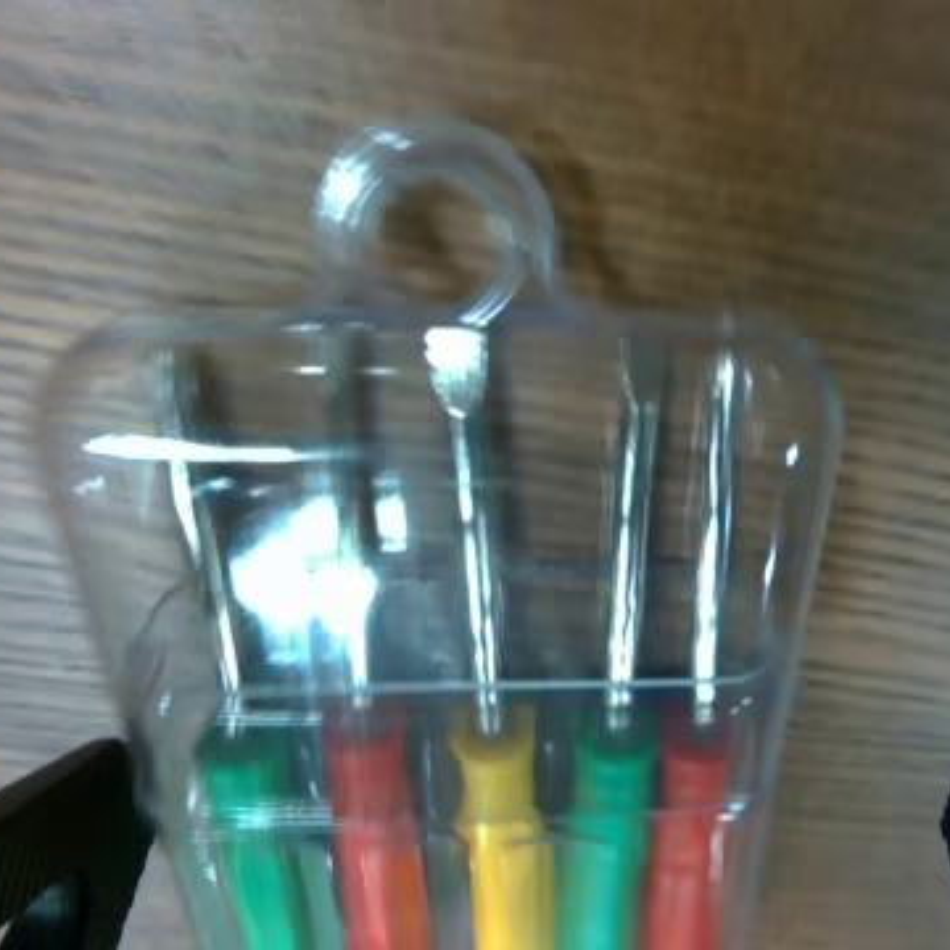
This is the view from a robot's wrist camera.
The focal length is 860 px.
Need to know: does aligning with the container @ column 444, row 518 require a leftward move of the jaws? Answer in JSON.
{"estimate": true}

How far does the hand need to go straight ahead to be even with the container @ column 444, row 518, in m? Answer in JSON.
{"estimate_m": 0.017}

